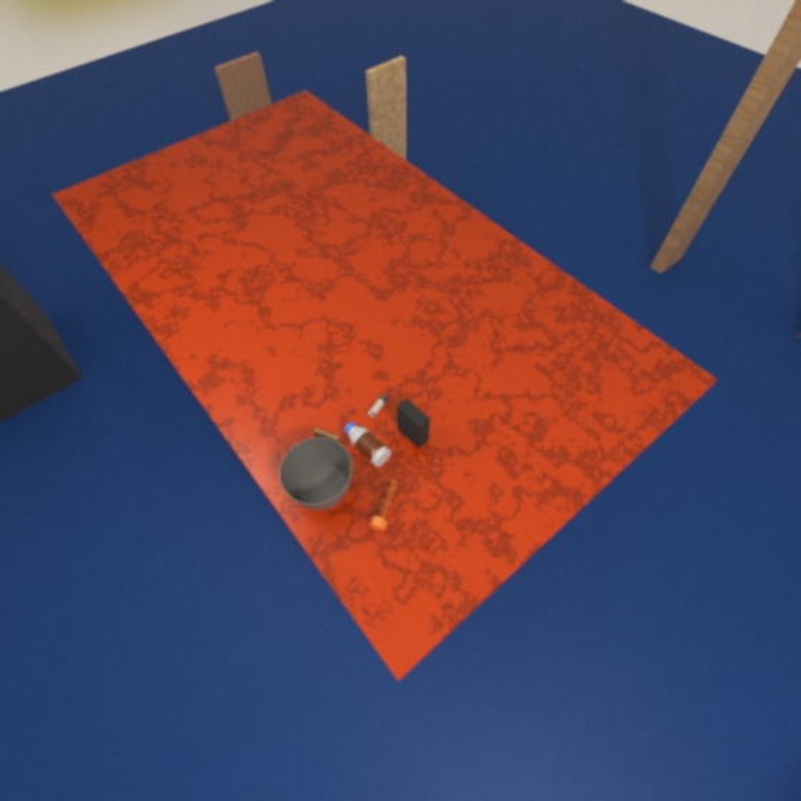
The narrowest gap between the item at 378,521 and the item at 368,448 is 0.043 metres.
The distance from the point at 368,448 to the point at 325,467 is 0.111 metres.
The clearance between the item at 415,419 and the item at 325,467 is 0.143 metres.
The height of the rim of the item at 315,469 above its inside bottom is 0.091 metres.
